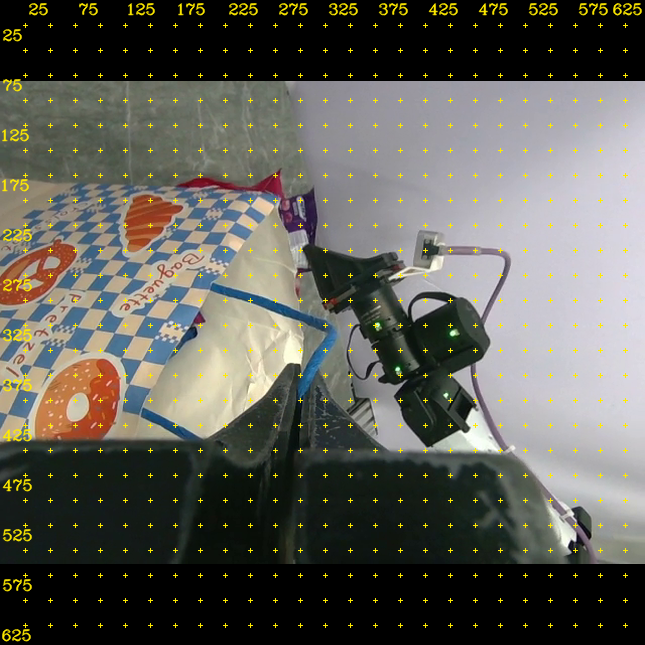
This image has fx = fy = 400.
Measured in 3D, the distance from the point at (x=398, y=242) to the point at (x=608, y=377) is 0.438 m.
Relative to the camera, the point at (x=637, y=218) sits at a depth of 0.573 m.
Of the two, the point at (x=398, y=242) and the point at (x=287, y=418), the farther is the point at (x=398, y=242).
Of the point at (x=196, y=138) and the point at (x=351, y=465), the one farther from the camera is the point at (x=196, y=138).
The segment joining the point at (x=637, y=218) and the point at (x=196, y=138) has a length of 0.662 m.
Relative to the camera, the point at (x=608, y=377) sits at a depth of 0.665 m.
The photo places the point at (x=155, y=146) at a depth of 0.526 m.
